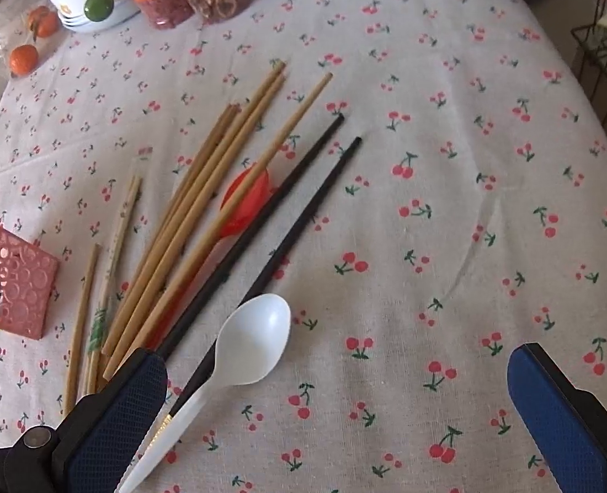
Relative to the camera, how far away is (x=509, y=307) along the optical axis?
7.28 inches

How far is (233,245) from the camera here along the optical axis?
24.5 cm

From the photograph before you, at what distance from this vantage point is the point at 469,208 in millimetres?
210

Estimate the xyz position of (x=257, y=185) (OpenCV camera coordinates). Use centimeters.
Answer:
(-2.8, -3.7, 24.2)

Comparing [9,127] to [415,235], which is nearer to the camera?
[415,235]

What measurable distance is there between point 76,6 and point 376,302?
424 millimetres

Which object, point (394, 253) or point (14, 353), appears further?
point (14, 353)

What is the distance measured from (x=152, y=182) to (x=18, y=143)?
232mm

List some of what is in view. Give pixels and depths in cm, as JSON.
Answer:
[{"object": "white spoon", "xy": [239, 351], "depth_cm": 21.2}, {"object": "chopsticks", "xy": [206, 197], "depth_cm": 25.8}, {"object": "basket", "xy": [1, 269], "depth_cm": 23.0}]

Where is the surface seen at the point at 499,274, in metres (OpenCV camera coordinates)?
(0.101, 0.015, 0.193)

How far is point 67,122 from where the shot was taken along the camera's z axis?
1.126 feet

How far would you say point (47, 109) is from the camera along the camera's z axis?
1.191ft

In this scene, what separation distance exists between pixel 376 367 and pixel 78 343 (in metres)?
0.203

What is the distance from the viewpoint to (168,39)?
1.121 feet

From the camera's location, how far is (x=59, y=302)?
27.1 centimetres

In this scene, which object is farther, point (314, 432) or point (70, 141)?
point (70, 141)

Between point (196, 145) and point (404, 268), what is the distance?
173mm

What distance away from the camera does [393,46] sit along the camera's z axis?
0.872ft
